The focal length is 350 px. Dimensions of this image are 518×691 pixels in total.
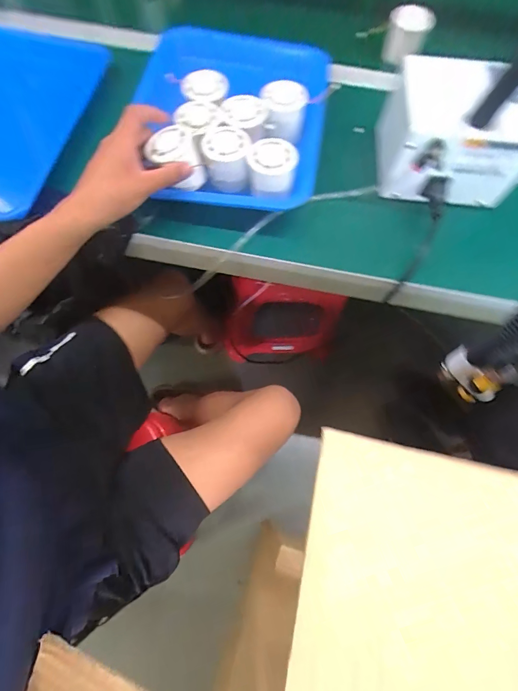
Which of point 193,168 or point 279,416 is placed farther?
point 279,416

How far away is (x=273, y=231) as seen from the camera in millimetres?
460

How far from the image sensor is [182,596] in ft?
3.00

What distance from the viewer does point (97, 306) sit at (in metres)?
0.60

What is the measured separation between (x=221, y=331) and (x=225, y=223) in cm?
68.2

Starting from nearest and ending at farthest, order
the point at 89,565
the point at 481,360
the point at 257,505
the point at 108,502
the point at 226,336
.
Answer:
the point at 481,360 < the point at 89,565 < the point at 108,502 < the point at 257,505 < the point at 226,336

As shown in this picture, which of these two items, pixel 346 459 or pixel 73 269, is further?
pixel 73 269

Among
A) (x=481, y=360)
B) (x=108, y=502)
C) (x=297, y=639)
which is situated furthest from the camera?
(x=108, y=502)

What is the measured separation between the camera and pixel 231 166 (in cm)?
42.2

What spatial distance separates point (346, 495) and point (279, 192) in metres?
0.35

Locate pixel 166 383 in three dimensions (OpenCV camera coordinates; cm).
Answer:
(-28.2, 11.5, 105.7)

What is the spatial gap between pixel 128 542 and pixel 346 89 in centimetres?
68.9

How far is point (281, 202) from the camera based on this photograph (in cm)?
44.1

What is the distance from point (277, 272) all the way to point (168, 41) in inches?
15.96

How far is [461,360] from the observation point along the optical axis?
35.2 cm

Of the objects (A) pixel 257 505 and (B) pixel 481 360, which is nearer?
(B) pixel 481 360

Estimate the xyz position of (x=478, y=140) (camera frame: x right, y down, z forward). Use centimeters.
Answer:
(25.0, -23.3, 39.4)

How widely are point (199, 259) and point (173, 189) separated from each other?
90mm

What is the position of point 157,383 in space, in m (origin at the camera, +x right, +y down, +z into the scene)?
(-0.308, 0.116, 1.051)

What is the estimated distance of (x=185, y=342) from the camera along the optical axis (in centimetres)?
114.8

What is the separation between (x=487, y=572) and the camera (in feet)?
0.75

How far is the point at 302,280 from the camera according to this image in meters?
0.47

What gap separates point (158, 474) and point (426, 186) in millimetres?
573
